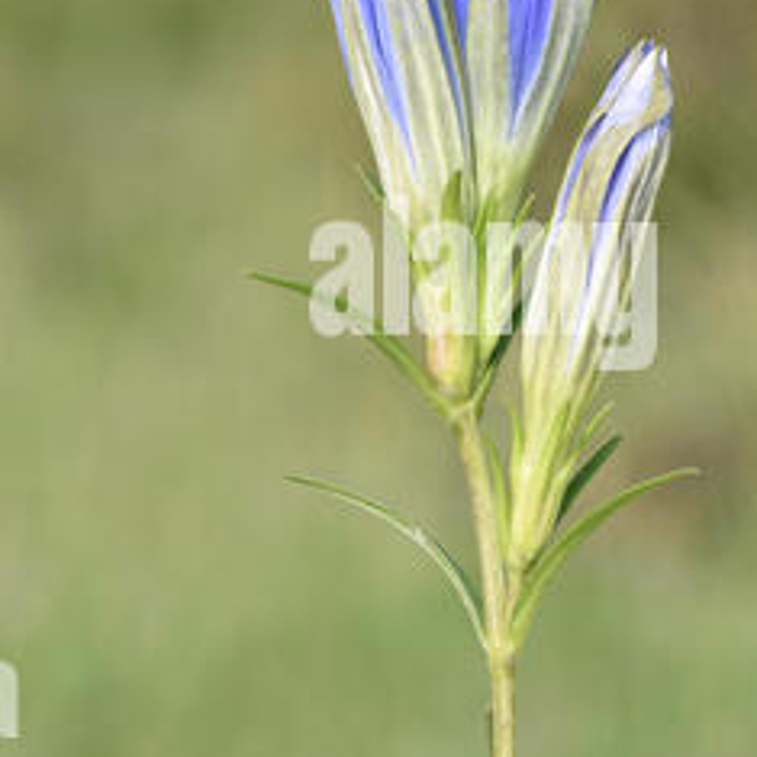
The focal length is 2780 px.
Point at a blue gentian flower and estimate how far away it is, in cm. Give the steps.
Position in the image: (587, 288)
Edge pixels: (517, 565), (645, 43)
Apparent size = sqrt((645 - 517)**2 + (565 - 43)**2) = 537 px
Actual size ~ 4.5 cm
Distance = focal length * actual size / apparent size = 2780 * 4.5 / 537 = 23.3 cm
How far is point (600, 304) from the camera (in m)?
0.232
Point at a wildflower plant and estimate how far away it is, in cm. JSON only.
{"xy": [475, 175], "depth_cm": 23.2}
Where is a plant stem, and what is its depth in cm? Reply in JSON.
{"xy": [500, 700], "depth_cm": 22.4}
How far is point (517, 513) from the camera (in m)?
0.234
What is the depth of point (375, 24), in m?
0.228
